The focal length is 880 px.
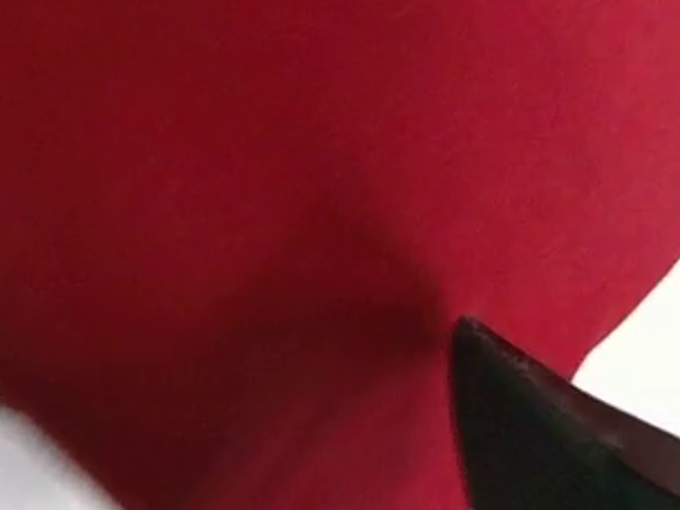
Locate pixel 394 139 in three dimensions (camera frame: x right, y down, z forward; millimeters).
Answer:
(10, -22, 167)

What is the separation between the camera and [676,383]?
321 mm

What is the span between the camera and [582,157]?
0.20 meters

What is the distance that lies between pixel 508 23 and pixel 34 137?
98 mm

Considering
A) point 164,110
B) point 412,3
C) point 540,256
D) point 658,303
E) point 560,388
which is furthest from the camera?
point 658,303

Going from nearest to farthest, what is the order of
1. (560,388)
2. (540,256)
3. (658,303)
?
(560,388) → (540,256) → (658,303)

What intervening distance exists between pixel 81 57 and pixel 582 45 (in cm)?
11.3

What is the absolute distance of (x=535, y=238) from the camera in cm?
20.5

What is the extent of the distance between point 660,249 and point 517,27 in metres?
0.10

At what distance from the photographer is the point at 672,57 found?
213mm

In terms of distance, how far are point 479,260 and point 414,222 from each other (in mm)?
25

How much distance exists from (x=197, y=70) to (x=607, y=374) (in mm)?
195

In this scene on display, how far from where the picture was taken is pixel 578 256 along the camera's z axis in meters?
0.22

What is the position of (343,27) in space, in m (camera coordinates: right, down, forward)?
(0.000, -0.039, 0.152)

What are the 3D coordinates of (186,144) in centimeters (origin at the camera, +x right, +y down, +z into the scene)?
(-2.5, -1.8, 13.9)

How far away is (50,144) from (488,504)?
78 millimetres

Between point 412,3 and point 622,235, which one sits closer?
point 412,3

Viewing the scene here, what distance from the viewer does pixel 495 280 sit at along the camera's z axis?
0.20 metres

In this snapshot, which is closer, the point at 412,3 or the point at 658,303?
the point at 412,3

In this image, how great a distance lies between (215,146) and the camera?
142 mm

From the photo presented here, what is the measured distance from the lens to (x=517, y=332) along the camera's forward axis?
211 mm

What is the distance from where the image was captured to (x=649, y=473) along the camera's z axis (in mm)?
87

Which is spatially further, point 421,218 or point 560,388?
point 421,218
